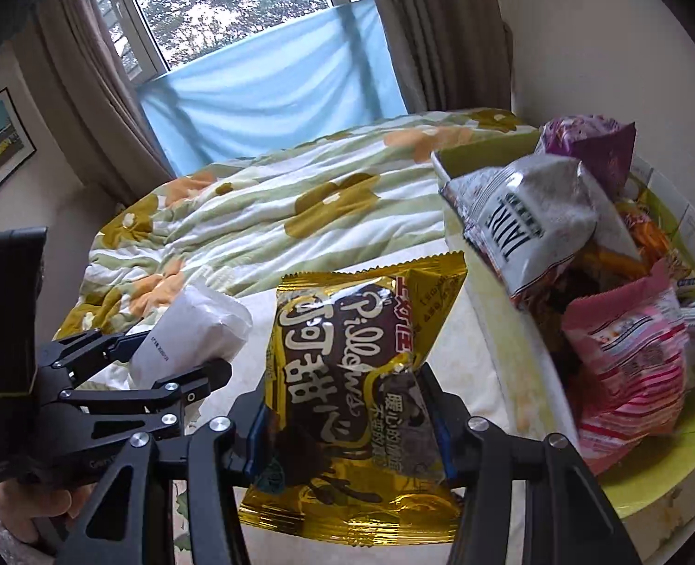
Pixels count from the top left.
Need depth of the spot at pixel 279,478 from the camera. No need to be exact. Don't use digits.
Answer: Three inches.
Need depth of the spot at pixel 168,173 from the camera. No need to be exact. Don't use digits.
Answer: Forty-six inches.
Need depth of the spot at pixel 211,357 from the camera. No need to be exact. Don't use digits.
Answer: Six inches.
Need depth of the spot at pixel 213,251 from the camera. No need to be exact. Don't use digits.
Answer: Thirty-one inches.
